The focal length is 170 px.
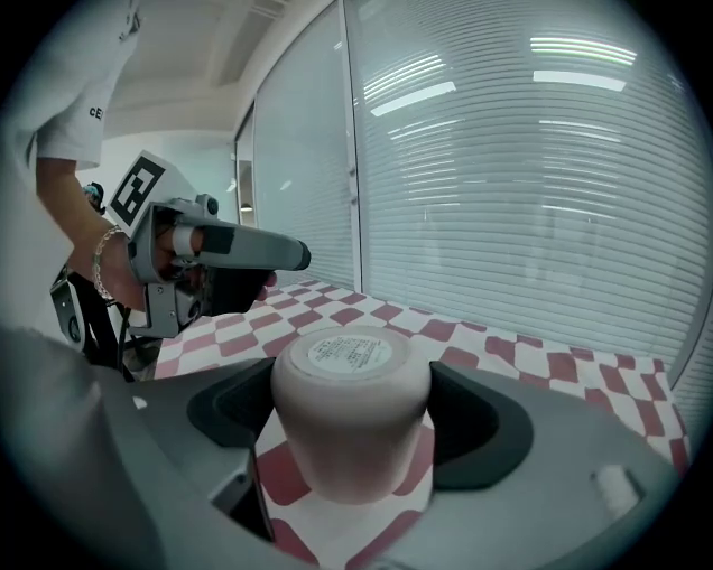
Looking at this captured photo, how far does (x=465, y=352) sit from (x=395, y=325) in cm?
16.8

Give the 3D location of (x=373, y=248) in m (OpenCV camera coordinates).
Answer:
(0.058, -0.122, 0.552)

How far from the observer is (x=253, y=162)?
114.0cm

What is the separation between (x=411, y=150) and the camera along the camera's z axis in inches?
14.98

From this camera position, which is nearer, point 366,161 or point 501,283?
point 501,283

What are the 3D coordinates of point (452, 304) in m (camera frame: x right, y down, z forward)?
(0.256, 0.051, 0.419)

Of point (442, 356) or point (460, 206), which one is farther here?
point (460, 206)

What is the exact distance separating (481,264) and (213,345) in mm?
674

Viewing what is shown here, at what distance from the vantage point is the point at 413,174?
0.401m

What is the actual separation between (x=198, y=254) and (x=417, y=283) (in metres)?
0.482

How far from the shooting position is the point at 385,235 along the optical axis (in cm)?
51.4

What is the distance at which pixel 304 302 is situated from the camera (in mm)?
551

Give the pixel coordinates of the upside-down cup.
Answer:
(351, 384)

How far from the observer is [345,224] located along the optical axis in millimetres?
603

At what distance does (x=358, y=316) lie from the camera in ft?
1.486

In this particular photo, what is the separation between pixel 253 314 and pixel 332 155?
2.096 ft

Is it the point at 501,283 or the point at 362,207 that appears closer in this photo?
the point at 501,283

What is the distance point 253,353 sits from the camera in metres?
0.314
